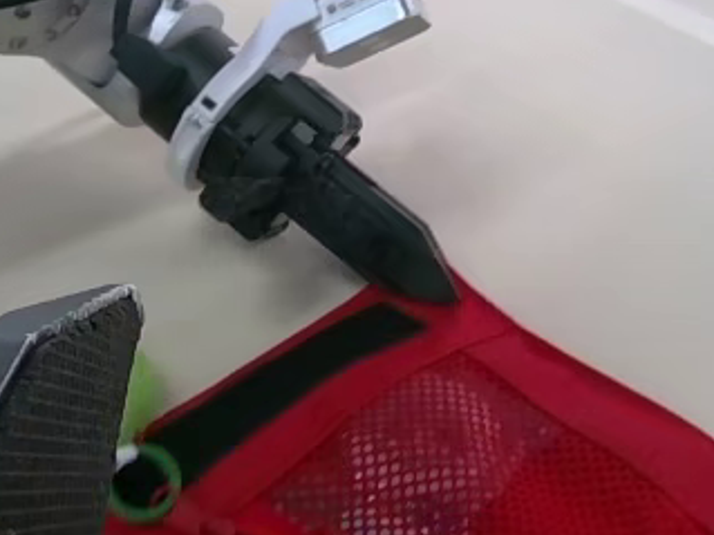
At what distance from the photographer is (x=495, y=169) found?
0.406 metres

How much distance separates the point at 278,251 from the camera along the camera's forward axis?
35.1 cm

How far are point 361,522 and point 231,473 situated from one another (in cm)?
4.2

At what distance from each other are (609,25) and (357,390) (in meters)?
0.343

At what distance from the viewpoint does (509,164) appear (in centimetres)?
41.0

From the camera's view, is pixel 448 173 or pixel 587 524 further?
pixel 448 173

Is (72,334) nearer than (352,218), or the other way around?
(72,334)

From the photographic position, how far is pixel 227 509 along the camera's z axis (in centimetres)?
25.6

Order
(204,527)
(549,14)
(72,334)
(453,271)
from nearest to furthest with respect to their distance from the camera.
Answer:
(72,334) → (204,527) → (453,271) → (549,14)

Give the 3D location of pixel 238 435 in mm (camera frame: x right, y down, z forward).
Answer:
(-37, 53, 276)

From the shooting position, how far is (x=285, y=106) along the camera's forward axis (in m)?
0.321

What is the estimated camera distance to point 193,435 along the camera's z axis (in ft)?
0.907

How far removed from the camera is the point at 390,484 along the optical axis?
0.265 m

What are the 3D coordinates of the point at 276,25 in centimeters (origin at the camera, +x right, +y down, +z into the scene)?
(-2.9, -8.6, 31.2)

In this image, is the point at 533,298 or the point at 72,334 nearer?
the point at 72,334

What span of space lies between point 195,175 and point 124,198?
49 mm

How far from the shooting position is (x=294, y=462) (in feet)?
0.883

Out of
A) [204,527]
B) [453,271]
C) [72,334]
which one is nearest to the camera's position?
[72,334]

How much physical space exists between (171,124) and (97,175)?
0.055 m

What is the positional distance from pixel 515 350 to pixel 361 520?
0.091m

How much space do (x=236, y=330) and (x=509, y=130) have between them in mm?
187

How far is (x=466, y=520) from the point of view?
0.849ft

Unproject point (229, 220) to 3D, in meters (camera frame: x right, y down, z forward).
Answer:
(-0.049, -0.018, 0.336)
